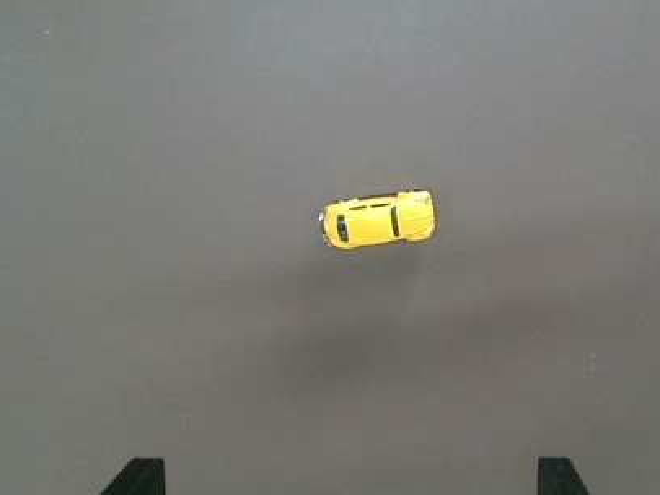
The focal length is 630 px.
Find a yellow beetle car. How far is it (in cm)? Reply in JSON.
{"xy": [357, 222], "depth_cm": 58.9}
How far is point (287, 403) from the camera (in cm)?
66.1
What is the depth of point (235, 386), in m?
0.66
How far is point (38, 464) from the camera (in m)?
0.68
